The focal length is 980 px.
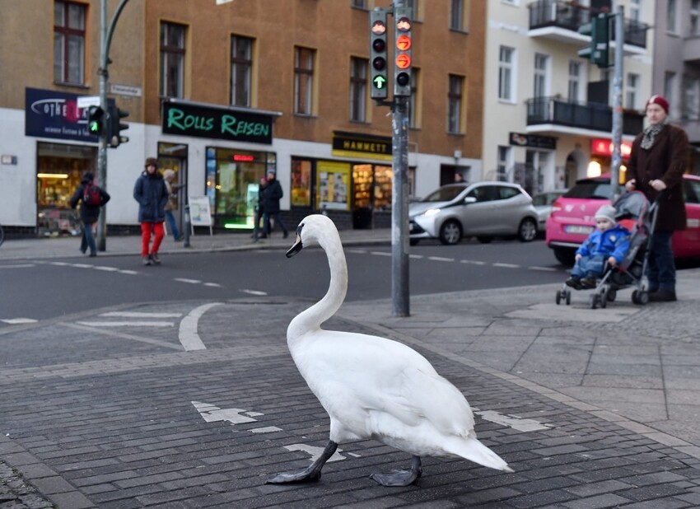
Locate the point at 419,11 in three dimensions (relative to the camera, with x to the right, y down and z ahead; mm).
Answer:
(2516, -8770, 35562)

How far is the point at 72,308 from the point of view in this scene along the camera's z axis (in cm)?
1132

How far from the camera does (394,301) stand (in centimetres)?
1049

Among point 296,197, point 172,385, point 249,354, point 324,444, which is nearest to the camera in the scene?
point 324,444

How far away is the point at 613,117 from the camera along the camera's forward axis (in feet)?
61.0

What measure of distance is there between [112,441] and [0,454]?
57 centimetres

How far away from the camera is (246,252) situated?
72.8 feet

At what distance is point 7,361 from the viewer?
7.60m

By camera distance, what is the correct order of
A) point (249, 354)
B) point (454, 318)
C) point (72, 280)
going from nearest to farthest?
point (249, 354) < point (454, 318) < point (72, 280)

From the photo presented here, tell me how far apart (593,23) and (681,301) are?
309 inches

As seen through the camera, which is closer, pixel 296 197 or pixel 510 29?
pixel 296 197

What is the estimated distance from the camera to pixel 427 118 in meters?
36.1

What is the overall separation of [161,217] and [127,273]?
2.30 metres

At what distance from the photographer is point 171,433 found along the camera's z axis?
5.34 m

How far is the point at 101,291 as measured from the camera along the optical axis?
1309cm

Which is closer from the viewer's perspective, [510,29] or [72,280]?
[72,280]

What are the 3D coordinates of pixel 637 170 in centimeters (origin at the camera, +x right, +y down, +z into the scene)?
(328, -96, 1123)

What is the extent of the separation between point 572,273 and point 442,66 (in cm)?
2607

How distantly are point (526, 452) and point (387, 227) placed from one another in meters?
30.3

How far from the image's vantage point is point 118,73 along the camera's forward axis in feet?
88.9

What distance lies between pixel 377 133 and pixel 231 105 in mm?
6183

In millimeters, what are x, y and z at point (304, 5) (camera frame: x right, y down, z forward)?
(-1480, -8067, 31844)

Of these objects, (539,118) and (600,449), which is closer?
(600,449)
